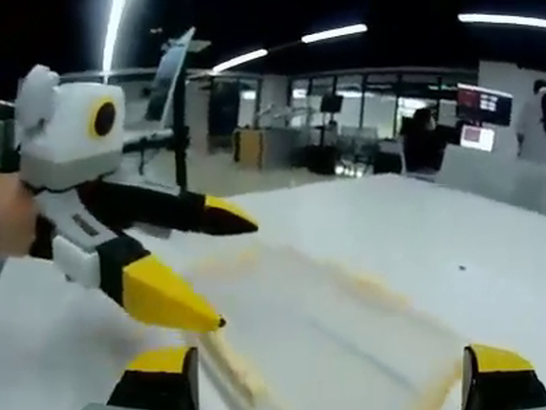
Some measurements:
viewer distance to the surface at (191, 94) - 561 cm
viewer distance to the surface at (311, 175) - 484 cm
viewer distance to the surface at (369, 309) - 26 cm
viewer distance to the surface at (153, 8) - 340 cm
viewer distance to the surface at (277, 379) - 18 cm
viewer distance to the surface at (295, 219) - 52 cm
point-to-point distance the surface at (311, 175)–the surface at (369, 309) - 466 cm
